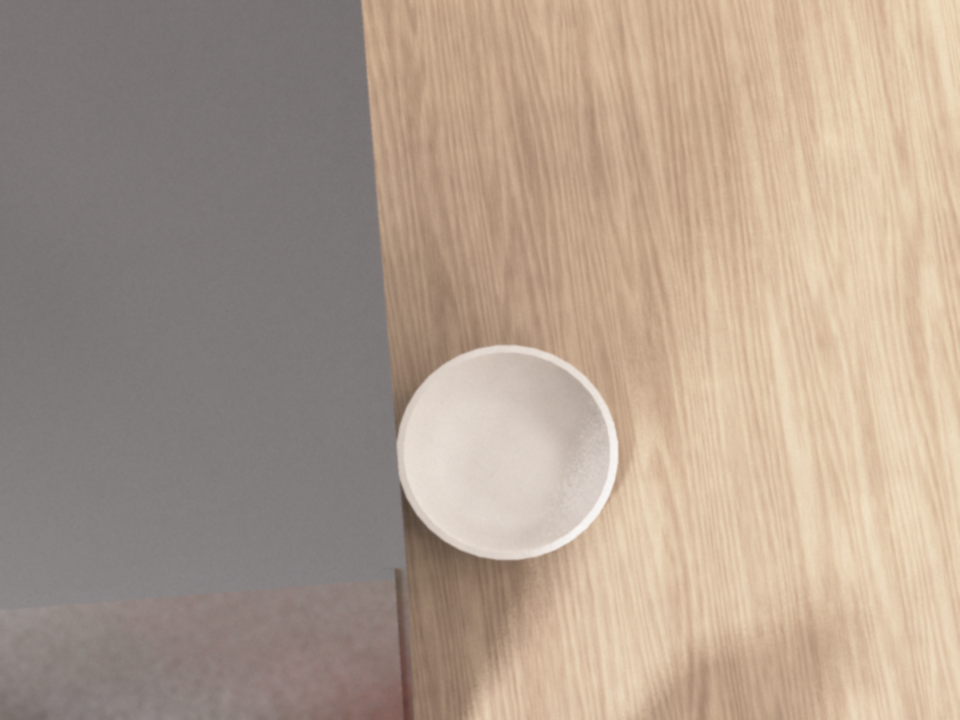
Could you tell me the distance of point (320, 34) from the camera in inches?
55.35

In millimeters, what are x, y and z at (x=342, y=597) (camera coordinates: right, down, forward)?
(-44, 76, 1378)

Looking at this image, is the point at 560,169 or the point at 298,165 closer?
the point at 298,165

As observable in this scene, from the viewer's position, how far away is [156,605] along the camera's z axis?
53.82 inches

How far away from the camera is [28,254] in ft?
4.546

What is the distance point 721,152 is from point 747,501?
15.6 cm

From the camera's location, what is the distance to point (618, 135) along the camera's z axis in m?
1.888

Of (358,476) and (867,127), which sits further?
(867,127)

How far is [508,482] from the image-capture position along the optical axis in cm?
184.3

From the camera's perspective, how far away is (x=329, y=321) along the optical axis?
4.529ft

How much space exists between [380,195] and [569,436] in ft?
0.448

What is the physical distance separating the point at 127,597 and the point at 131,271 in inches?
4.19

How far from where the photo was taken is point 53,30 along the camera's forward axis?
140.6 cm

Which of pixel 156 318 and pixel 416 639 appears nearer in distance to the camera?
pixel 156 318

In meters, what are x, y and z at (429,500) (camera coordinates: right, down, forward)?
(-0.021, 0.059, 1.830)

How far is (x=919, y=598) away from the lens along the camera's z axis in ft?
6.019

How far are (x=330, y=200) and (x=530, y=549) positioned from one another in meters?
0.449
